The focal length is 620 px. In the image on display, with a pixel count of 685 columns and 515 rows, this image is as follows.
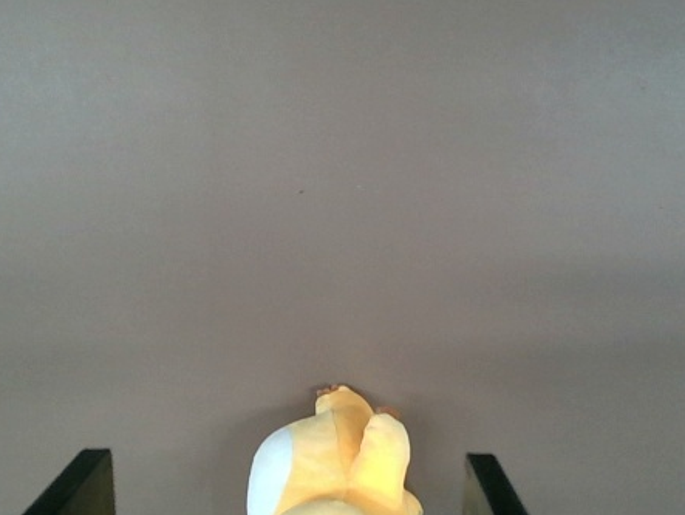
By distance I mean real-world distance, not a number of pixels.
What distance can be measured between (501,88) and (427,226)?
0.131 m

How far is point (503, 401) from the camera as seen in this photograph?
55.1cm

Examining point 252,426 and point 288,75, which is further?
point 252,426

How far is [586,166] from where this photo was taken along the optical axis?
20.55 inches

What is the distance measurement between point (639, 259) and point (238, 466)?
0.401 meters

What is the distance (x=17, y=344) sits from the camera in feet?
1.806

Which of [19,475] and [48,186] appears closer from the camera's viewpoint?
[48,186]

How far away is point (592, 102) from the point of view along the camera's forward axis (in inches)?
20.29

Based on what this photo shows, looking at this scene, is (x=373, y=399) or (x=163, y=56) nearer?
(x=163, y=56)

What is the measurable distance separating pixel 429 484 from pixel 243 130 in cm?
35.7

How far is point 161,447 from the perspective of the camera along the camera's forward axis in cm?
55.9

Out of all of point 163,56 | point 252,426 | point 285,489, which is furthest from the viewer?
point 252,426

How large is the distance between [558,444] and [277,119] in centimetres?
38.1

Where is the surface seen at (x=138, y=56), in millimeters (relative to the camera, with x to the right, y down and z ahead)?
(-171, -169, 511)

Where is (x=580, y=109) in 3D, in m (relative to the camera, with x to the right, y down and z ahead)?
(0.200, -0.125, 0.516)

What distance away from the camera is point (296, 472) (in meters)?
0.457

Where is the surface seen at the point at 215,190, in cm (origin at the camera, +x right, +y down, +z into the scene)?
(-10.9, -5.7, 52.6)

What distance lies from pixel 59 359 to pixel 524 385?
41.5 centimetres

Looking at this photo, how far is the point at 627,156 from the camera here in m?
0.521

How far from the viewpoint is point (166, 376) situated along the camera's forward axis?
1.807 feet

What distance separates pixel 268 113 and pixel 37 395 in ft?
1.072

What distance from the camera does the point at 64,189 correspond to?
0.529m

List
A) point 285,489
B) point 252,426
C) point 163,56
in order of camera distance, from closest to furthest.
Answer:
point 285,489 → point 163,56 → point 252,426
